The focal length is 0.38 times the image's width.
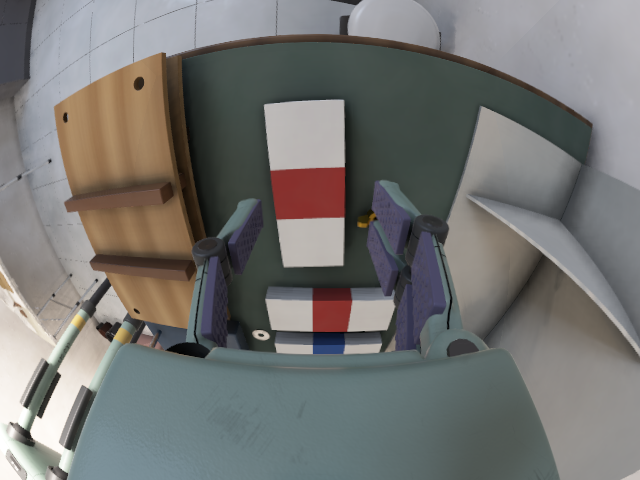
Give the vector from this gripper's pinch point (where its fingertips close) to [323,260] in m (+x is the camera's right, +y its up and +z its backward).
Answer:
(0.005, -0.026, -0.085)

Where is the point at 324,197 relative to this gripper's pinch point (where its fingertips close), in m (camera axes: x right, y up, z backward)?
(0.005, 0.025, -0.053)

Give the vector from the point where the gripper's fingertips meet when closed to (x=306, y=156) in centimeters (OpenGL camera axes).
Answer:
(-0.8, 5.2, -3.6)

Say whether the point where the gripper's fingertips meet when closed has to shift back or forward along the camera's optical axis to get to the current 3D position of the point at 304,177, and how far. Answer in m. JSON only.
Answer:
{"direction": "forward", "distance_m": 0.044}

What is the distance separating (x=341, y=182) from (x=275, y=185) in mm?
50

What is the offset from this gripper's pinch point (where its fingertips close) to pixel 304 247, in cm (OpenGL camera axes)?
(-1.1, -1.4, -7.8)

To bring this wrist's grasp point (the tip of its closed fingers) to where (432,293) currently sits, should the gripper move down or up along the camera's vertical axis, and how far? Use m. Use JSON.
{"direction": "down", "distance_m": 0.021}

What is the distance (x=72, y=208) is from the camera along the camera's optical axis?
5.62 inches

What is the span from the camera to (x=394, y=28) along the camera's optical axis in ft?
1.32

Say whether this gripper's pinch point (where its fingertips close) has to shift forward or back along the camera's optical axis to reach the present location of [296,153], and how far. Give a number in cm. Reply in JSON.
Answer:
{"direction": "forward", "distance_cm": 3.4}

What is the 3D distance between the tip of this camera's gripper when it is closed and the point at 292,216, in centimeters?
6.6

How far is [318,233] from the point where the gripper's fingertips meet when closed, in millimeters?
70

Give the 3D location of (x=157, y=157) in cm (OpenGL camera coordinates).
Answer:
(-11.8, 6.0, -14.2)

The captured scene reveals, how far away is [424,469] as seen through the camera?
2.0 centimetres

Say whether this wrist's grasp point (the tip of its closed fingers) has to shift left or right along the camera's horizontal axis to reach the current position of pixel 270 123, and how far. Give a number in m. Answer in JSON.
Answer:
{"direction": "left", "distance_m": 0.032}

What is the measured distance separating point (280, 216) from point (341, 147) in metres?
0.07

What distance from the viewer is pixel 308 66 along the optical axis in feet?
0.48

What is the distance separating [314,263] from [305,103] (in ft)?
0.44

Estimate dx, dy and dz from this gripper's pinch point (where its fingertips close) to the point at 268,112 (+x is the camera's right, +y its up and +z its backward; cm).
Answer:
(-3.4, 8.0, -1.8)

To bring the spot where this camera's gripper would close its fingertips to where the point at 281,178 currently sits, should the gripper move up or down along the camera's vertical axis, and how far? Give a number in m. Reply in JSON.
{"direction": "up", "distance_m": 0.038}
